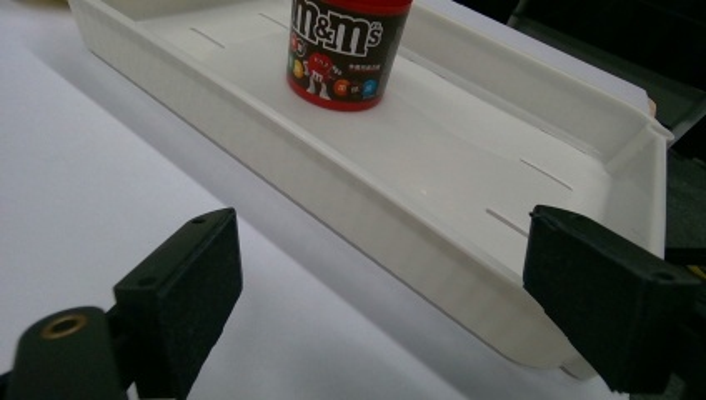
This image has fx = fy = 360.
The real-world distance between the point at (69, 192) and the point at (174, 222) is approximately 1.7 inches.
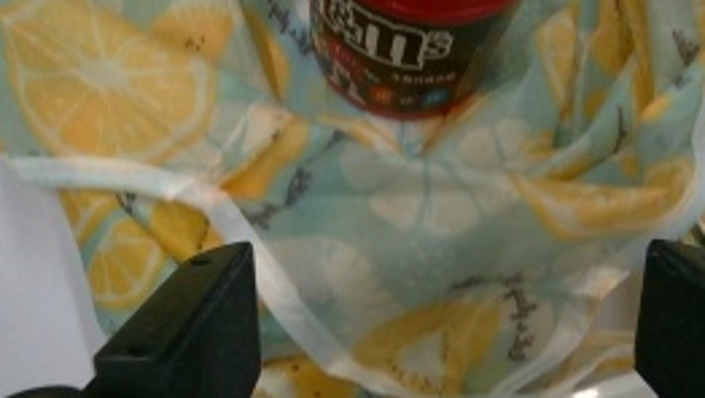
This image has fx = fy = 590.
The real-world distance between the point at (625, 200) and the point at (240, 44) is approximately 4.9 inches.
